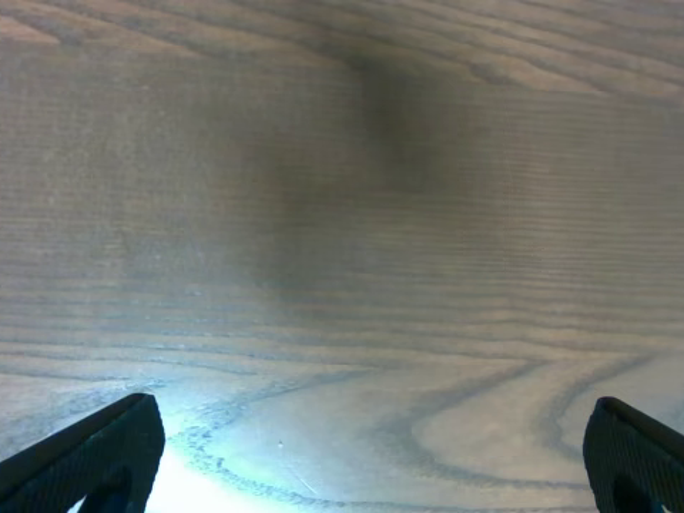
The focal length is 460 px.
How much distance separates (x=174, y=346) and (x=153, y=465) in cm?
16.2

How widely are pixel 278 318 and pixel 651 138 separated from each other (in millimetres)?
286

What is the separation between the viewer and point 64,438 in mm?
74

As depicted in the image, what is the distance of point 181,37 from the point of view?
0.890ft

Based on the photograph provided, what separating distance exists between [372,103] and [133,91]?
137 mm

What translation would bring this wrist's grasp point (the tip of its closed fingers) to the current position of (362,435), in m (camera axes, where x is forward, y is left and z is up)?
(0.166, -0.007, -0.067)

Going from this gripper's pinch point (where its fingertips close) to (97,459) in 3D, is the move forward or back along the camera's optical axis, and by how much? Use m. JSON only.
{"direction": "back", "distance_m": 0.018}

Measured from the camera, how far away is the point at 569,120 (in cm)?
30.5

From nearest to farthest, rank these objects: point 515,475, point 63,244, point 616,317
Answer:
point 63,244, point 515,475, point 616,317

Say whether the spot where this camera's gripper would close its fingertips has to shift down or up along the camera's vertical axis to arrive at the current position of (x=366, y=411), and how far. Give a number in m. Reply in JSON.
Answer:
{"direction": "down", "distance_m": 0.054}

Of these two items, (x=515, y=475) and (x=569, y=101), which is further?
(x=569, y=101)

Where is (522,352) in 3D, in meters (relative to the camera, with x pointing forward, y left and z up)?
(0.281, -0.112, -0.060)

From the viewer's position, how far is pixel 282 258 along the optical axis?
0.27 metres

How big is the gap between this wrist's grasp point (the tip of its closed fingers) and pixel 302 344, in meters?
0.17

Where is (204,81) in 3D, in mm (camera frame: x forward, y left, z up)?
(270, 79, 100)

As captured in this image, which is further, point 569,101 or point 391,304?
point 569,101

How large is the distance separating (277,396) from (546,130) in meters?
0.24

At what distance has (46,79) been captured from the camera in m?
0.26

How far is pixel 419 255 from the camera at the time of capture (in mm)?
278

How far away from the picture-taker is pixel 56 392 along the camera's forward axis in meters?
0.24

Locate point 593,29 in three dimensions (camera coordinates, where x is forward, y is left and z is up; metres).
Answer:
(0.317, -0.179, 0.162)

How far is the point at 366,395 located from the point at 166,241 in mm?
140

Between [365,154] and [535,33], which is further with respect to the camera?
[535,33]

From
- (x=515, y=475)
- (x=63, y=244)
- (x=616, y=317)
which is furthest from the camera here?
(x=616, y=317)

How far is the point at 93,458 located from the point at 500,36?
32.6 cm

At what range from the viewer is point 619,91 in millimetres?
314

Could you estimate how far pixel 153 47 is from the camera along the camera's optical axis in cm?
26.8
